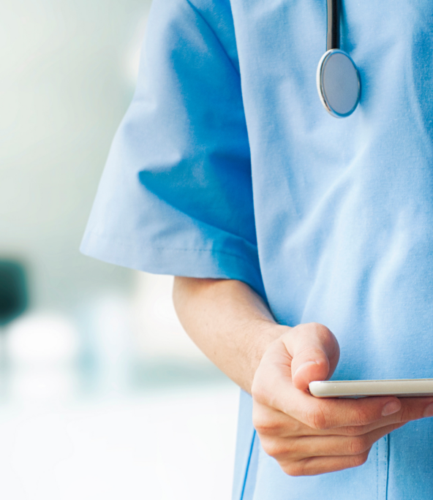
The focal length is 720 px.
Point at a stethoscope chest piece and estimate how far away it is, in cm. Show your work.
Pixel: (338, 82)
Edges: (333, 49), (343, 117)
Apparent size = √((343 - 333)² + (117 - 49)²) = 69 px
Actual size ≈ 4.5 cm
Depth = focal length · actual size / apparent size = 720 · 4.5 / 69 = 47.0 cm
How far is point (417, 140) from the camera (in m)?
0.459
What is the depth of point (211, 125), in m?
0.580
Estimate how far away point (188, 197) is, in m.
0.577
